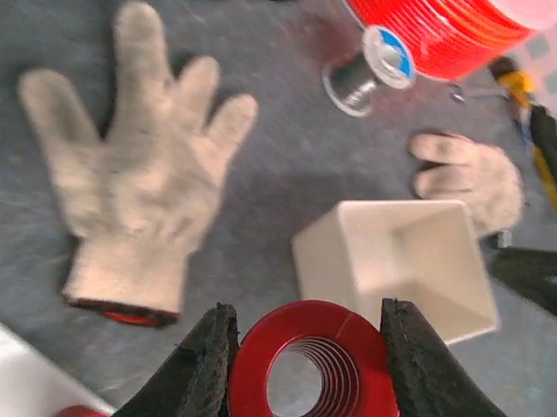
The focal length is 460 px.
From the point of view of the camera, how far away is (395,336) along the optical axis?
8.3 centimetres

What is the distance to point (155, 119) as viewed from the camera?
31.0cm

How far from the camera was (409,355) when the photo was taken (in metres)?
0.075

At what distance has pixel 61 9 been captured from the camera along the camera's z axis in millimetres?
331

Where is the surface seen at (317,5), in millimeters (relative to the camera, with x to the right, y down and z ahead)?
(43, -215, 479)

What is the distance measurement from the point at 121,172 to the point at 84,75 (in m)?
0.089

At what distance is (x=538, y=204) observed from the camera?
60.3cm

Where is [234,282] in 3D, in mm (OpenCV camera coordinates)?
(-29, 54, 338)

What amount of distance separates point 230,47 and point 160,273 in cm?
21.2

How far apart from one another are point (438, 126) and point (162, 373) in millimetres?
519

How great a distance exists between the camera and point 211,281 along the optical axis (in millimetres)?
329

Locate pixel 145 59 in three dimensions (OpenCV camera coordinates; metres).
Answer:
(-0.088, -0.100, 0.315)

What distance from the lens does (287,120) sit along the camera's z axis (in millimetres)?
410

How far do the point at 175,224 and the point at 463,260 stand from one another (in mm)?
245

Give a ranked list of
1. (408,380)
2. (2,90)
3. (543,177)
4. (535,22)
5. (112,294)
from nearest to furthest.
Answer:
(408,380), (112,294), (2,90), (535,22), (543,177)

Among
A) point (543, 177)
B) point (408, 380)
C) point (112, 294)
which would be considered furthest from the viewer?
point (543, 177)

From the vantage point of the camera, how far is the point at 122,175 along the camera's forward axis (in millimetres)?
287

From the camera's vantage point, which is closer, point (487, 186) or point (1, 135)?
point (1, 135)

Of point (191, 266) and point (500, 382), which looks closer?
point (191, 266)

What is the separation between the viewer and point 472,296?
38.0cm

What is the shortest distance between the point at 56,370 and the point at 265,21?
33.2cm

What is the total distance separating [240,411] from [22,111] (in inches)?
11.08

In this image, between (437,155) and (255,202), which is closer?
(255,202)
